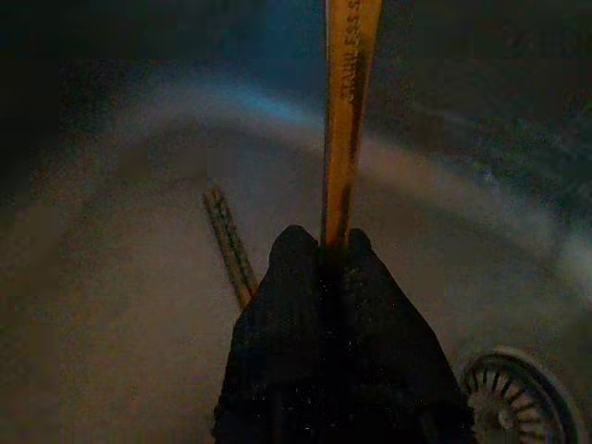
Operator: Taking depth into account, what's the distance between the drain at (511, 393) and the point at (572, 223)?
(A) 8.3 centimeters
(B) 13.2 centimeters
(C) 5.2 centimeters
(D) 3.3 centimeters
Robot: B
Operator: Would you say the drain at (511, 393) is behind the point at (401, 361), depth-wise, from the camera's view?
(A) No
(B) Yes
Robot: B
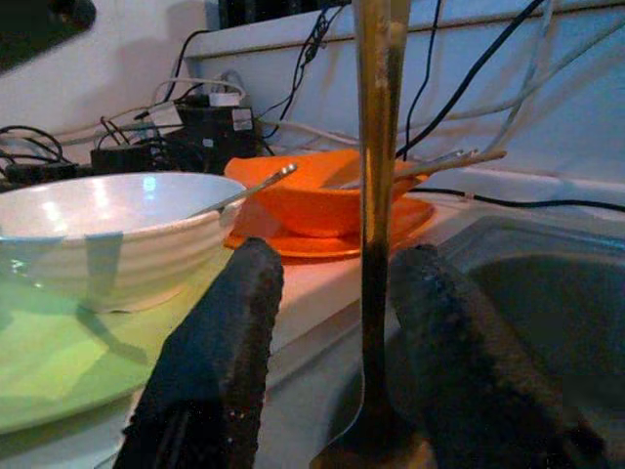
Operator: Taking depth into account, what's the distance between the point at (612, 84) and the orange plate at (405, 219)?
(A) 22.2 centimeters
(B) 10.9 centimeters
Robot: A
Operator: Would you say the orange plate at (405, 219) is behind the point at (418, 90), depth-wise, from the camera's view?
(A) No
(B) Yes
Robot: A
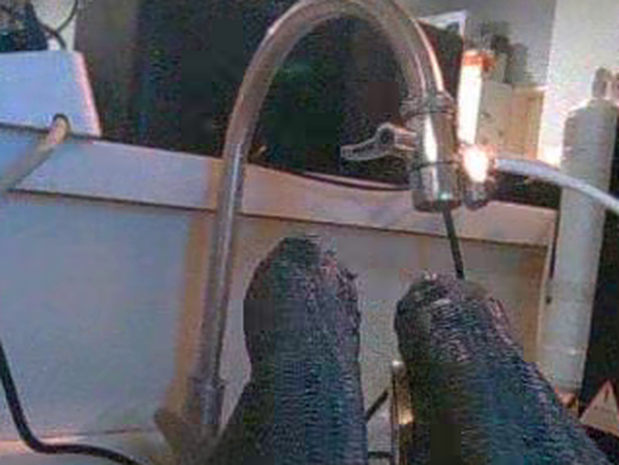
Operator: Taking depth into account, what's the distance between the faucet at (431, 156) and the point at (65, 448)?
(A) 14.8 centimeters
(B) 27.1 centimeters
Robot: B
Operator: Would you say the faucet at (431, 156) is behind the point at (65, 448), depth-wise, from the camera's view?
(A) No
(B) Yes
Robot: A
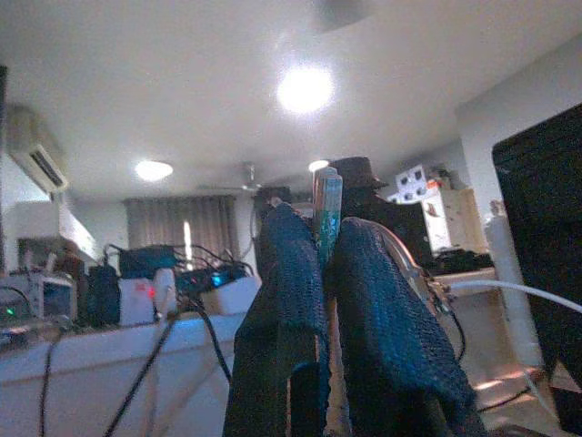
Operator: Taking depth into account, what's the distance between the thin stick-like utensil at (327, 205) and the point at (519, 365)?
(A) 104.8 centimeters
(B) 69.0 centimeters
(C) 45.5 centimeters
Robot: B
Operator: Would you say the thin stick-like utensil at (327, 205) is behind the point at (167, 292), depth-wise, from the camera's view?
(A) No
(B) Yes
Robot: A
